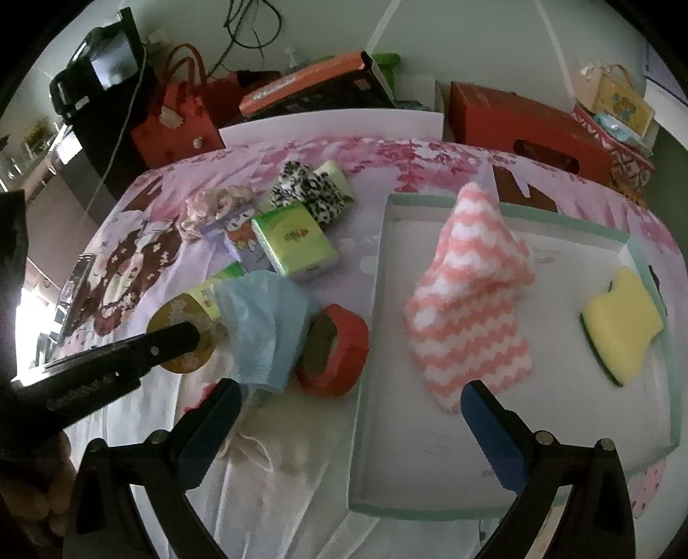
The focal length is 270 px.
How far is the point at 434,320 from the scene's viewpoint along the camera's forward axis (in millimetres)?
138

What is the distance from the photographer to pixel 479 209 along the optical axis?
13.2 cm

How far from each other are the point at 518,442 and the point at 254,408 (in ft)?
0.511

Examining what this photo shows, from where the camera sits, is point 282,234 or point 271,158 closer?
point 282,234

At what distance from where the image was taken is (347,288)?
0.667 feet

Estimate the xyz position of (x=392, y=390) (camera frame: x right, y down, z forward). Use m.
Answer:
(0.028, 0.054, 0.158)

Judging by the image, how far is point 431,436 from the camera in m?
0.140

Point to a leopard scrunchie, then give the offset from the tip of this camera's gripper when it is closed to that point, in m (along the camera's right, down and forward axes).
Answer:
(310, 189), offset (-0.034, -0.135, 0.083)

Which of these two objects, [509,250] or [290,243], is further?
[290,243]

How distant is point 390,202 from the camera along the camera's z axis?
215 mm

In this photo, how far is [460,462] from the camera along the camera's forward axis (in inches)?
5.06

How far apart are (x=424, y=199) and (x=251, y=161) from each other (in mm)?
277

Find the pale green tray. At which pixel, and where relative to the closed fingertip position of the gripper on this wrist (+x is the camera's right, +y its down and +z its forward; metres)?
(374,301), offset (0.015, -0.038, 0.034)

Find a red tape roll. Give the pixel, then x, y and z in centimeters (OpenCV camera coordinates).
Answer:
[336, 348], at (-0.7, 2.5, 14.5)

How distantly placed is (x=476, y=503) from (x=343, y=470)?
0.285 ft

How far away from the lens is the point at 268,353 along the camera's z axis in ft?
0.466

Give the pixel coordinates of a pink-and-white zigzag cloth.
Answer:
(469, 301)

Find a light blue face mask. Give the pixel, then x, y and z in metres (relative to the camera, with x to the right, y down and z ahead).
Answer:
[262,323], at (-0.049, 0.011, 0.148)

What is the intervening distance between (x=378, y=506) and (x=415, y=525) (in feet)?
0.104

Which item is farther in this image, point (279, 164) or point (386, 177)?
point (279, 164)

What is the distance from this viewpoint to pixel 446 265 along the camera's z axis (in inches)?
5.39

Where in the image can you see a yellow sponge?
(624, 323)

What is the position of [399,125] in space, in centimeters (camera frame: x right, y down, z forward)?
(7.8, -27.1, 33.0)
